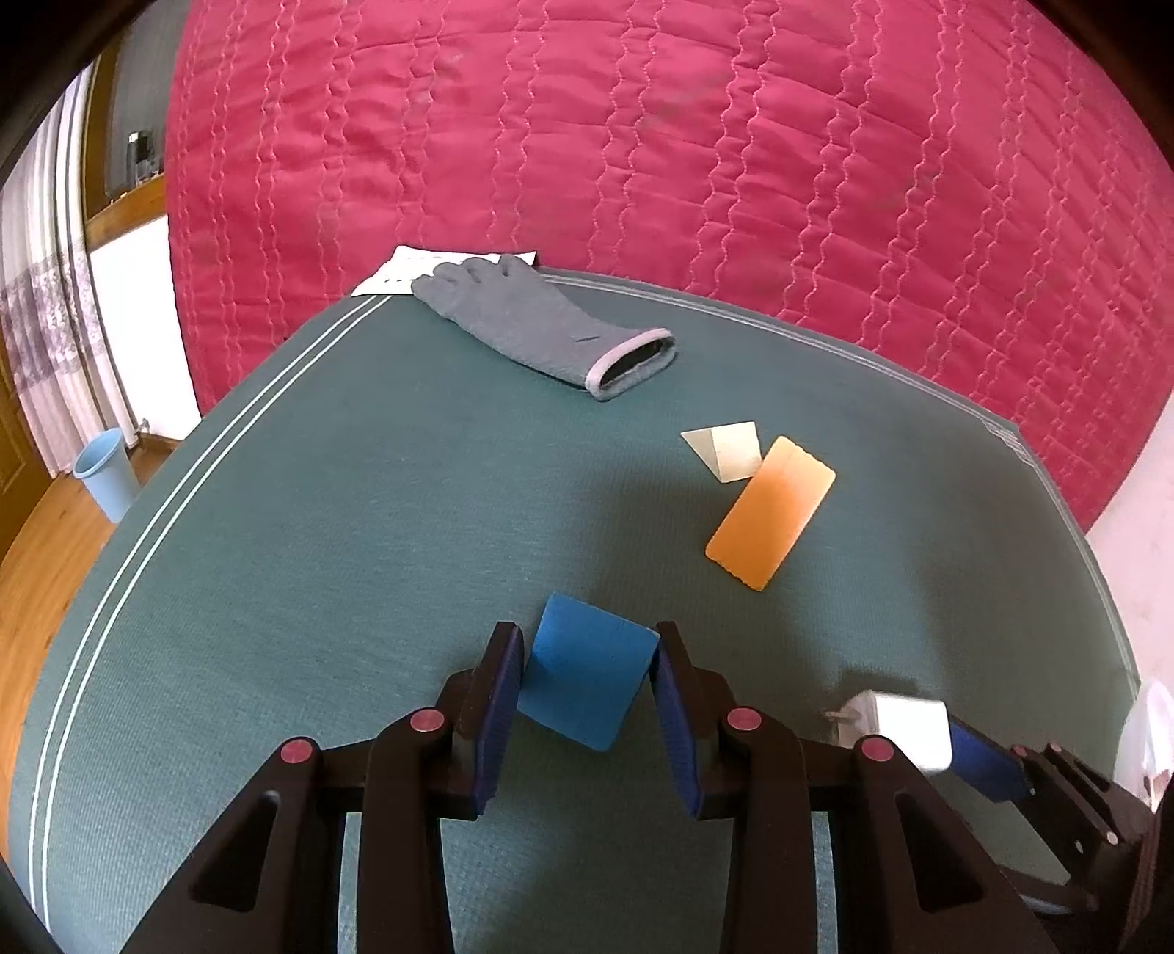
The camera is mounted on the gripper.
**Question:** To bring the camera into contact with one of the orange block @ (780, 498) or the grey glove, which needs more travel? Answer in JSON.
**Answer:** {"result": "the grey glove"}

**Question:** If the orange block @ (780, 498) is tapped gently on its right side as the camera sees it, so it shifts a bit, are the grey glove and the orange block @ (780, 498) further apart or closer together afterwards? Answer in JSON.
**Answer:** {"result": "closer together"}

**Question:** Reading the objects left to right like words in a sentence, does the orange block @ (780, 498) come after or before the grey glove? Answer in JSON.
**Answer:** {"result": "after"}

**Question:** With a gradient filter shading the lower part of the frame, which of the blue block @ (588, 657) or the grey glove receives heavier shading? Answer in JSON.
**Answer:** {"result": "the blue block"}

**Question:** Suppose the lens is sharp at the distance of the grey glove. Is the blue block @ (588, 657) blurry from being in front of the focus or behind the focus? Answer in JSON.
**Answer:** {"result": "in front of the focus"}

